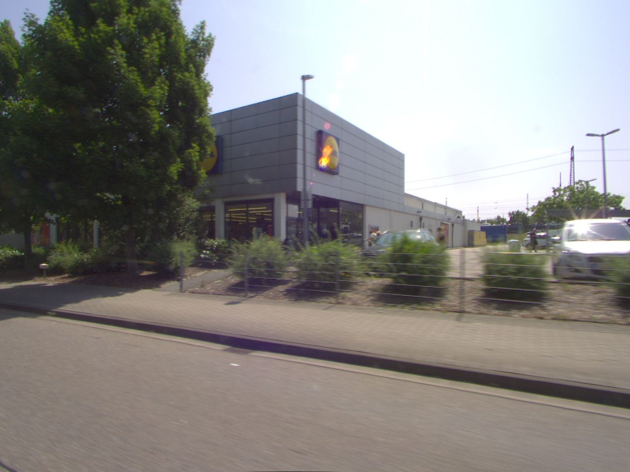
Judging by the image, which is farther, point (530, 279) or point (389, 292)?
point (389, 292)

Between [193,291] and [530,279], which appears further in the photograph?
[193,291]

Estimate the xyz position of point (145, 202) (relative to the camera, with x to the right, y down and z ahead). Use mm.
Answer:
(-6398, -1225, 14248)

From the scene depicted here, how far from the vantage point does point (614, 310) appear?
6857 mm

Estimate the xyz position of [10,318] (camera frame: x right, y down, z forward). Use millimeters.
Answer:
(-6546, 1707, 7882)

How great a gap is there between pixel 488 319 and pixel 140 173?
32.3 feet

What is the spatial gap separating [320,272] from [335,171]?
1263 centimetres

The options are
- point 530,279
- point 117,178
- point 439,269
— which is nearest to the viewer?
point 530,279

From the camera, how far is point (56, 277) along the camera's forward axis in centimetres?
1520

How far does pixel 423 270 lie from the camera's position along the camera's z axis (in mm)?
8477

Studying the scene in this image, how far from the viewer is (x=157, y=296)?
32.6 feet

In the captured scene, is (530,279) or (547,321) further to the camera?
(530,279)

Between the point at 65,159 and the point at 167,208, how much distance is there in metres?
3.57

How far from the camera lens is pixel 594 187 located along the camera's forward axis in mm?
41593

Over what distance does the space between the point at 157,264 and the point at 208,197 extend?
6170 millimetres

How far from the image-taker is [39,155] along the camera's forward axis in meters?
10.7

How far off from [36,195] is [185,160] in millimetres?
4672

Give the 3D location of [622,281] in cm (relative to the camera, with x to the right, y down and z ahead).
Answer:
(527, 75, 700)

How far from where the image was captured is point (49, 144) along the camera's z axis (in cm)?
1178

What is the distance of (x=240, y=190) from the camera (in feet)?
66.6

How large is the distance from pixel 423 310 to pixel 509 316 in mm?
1444

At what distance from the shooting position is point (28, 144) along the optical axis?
10565 millimetres

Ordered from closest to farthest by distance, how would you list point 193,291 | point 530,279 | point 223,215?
point 530,279 < point 193,291 < point 223,215
